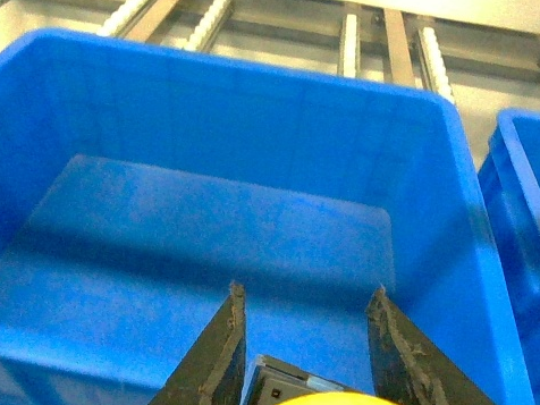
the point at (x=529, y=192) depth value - 36cm
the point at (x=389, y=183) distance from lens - 51cm
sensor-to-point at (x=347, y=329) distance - 43cm
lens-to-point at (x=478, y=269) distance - 30cm
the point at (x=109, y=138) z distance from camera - 53cm
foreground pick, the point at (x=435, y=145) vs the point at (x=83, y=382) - the point at (x=83, y=382)
